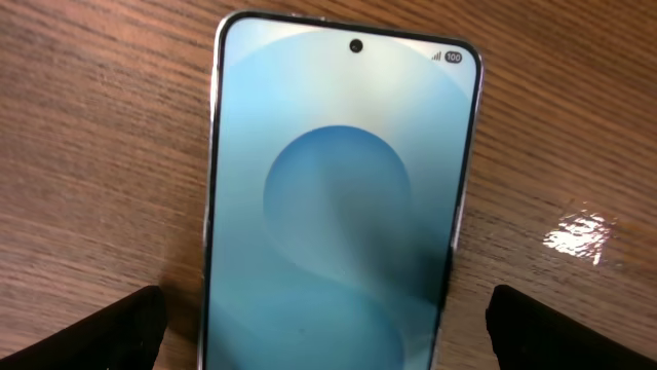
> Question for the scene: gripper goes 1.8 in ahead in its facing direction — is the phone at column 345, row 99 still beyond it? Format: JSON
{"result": false}
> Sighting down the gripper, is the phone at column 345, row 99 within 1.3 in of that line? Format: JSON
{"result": false}
